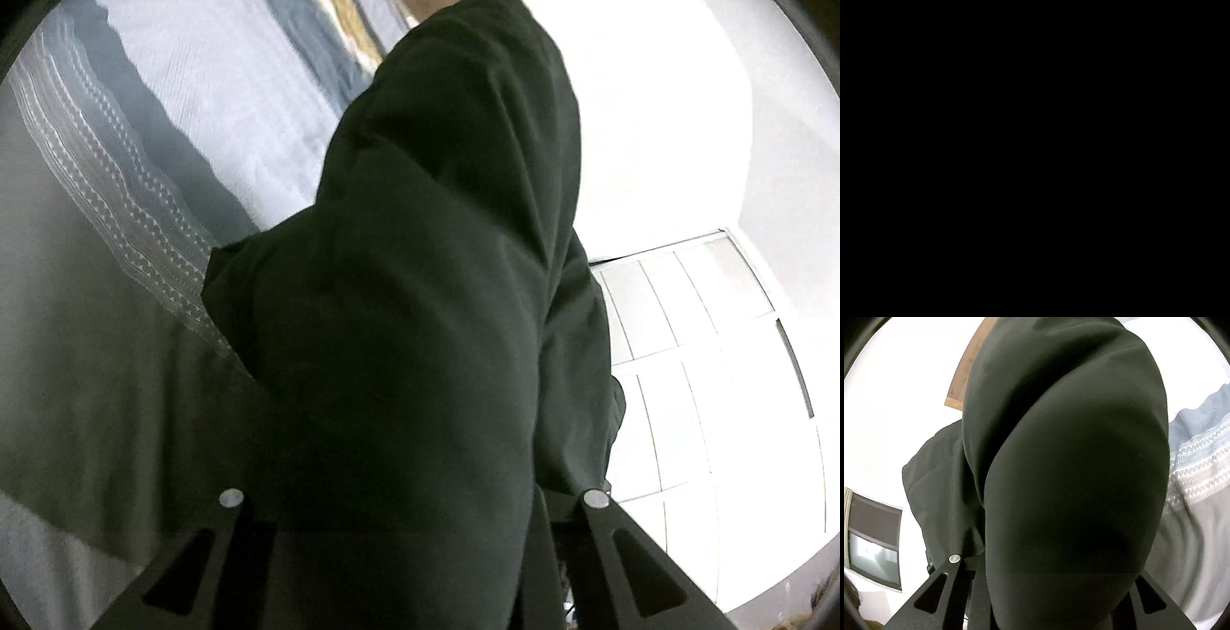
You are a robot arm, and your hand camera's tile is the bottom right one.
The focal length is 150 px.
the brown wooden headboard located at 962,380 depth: 1.05 m
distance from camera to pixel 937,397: 1.16 m
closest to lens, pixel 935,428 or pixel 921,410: Pixel 921,410
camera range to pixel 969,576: 0.06 m
